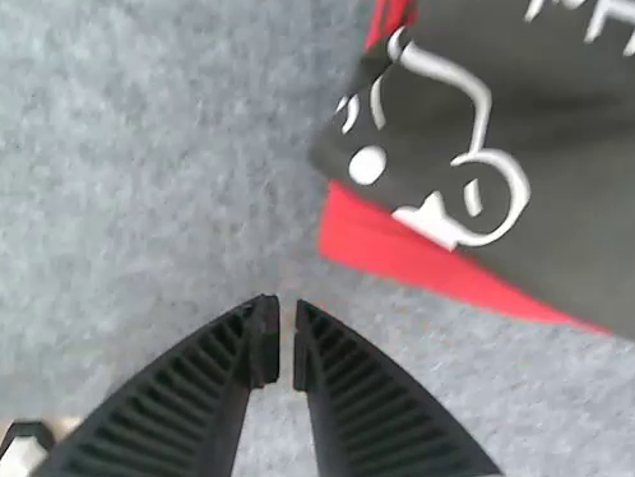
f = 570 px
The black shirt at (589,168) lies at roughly 163 millimetres from the camera.
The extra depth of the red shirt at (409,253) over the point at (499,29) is 55 millimetres.
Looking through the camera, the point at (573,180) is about 165 millimetres away.
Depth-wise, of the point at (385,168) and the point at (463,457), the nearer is the point at (463,457).
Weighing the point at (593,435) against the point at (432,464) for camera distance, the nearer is the point at (432,464).
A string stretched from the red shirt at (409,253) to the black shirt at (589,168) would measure 61 millimetres.
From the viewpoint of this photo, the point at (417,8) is 137 millimetres away.
